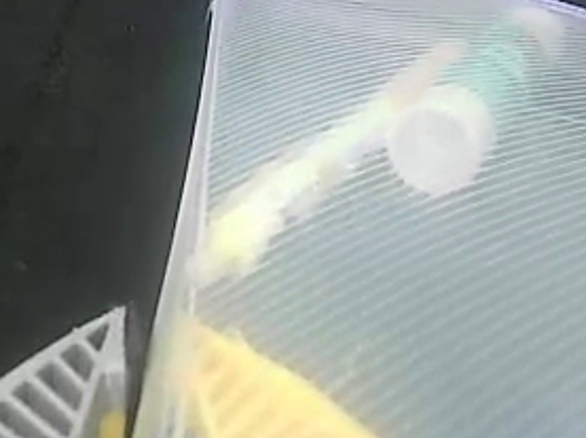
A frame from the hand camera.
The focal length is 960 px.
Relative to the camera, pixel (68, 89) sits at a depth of 10in.
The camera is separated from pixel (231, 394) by 4in.
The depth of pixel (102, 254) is 10in.
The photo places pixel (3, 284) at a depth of 10in.
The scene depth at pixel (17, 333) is 10in.
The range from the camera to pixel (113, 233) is 10in.
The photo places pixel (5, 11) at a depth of 10in.
